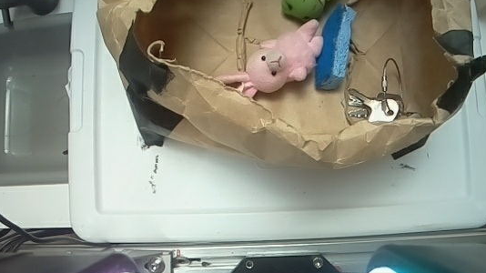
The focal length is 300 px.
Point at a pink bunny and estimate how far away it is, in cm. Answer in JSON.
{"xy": [285, 60], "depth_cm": 26.2}
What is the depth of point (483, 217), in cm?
29.0
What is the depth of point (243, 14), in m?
0.300
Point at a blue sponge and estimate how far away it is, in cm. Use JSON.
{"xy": [331, 65], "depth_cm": 27.0}
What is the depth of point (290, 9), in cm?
28.8
